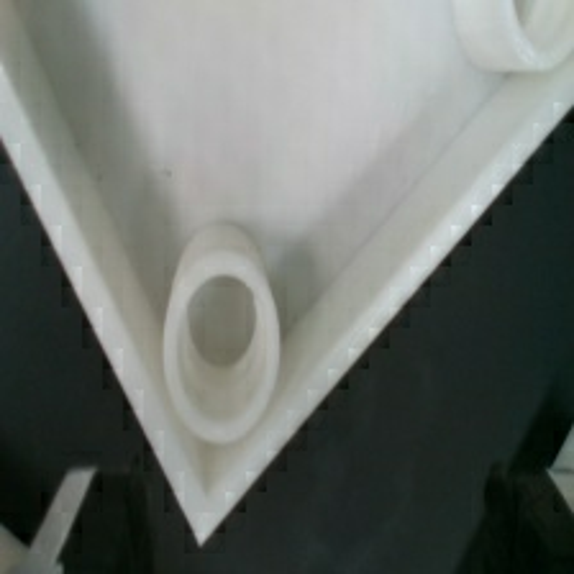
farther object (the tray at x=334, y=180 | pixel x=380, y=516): pixel x=380, y=516
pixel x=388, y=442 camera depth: 16.6cm
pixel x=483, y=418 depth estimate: 17.4cm
